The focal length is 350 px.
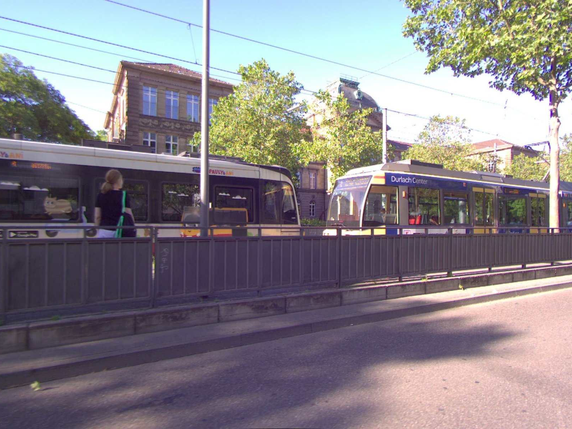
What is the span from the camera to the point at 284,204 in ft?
43.1

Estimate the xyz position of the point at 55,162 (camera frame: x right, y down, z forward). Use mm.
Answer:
(-6195, -1334, 9446)

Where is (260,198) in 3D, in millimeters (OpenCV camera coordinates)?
(-922, -548, 12551)

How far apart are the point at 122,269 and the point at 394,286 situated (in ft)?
14.2

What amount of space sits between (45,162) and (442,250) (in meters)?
10.0

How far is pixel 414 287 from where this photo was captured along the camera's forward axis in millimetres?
6370

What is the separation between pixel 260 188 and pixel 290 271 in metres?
7.57

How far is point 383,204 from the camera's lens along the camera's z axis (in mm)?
14876

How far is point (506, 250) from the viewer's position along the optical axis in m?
8.21

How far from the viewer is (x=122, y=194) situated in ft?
14.9

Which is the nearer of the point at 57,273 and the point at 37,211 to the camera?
the point at 57,273

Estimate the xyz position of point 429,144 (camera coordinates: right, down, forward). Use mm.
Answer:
(16850, -7918, 41366)

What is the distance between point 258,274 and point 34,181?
986 centimetres

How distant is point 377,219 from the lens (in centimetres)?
1171

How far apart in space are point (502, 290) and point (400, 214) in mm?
5058

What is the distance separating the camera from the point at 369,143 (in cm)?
2028

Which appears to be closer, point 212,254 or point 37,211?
point 212,254

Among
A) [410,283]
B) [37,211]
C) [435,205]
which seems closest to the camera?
[410,283]

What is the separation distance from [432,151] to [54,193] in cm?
4153

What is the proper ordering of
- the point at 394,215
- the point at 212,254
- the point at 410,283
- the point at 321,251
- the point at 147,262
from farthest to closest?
1. the point at 394,215
2. the point at 410,283
3. the point at 321,251
4. the point at 212,254
5. the point at 147,262

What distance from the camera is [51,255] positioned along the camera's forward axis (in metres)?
3.70

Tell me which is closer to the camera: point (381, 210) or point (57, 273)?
point (57, 273)

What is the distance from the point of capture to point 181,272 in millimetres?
4372
